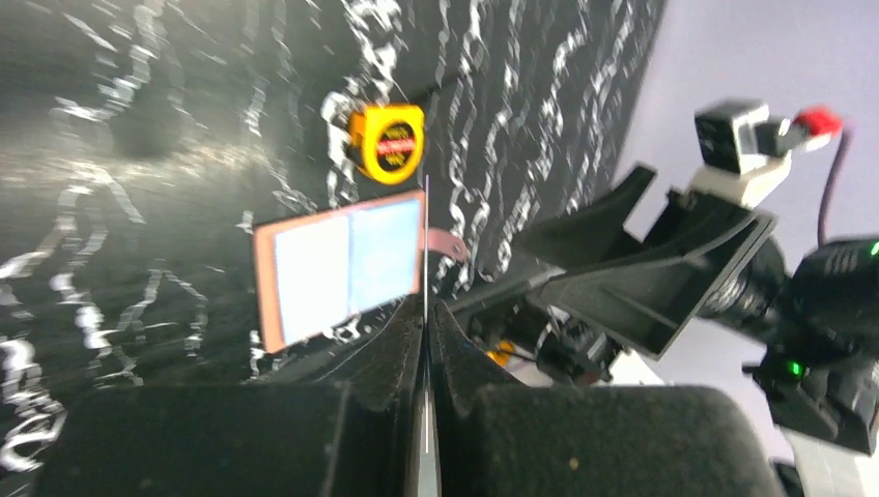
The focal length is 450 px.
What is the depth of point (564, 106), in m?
0.522
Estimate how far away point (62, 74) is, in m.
0.202
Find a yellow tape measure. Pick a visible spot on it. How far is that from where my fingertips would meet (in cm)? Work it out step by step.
Where the fingertips would meet: pixel (424, 306), depth ≈ 14.9 cm
Yellow tape measure: pixel (386, 128), depth ≈ 32.2 cm
Ahead = object depth - fingertip depth = 32.2 - 14.9 = 17.3 cm
Right of the fingertips ≈ -3.0 cm
Down from the fingertips ≈ -10.7 cm
Distance = sqrt(ahead^2 + right^2 + down^2) = sqrt(17.3^2 + (-3.0)^2 + (-10.7)^2) = 20.6 cm
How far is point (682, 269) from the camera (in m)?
0.260
